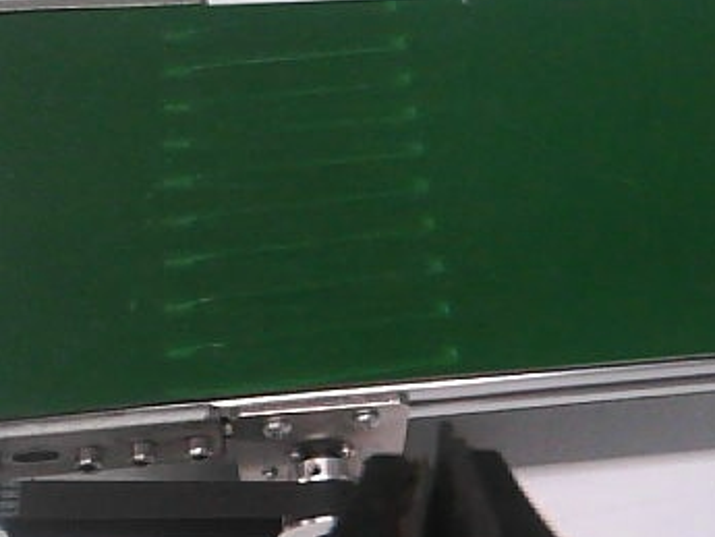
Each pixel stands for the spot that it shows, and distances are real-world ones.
Please determine how far apart point <40, 386> and point <388, 415> are.
Answer: roughly 9.4 centimeters
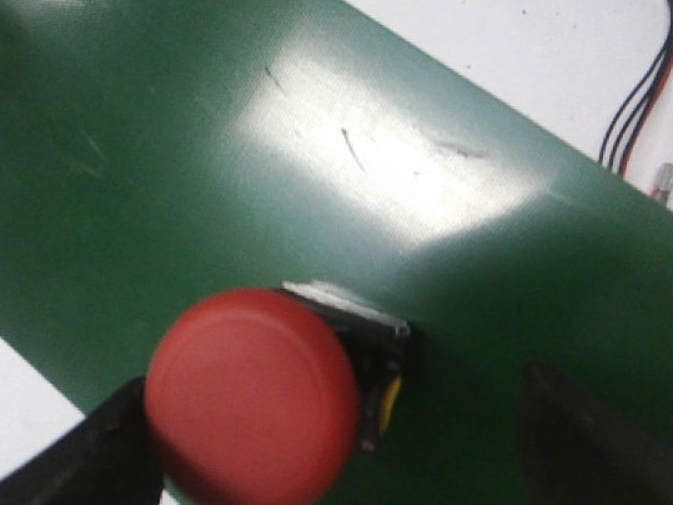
Please determine how far apart point <372, 230> and point <290, 491> are.
Answer: roughly 9.3 centimeters
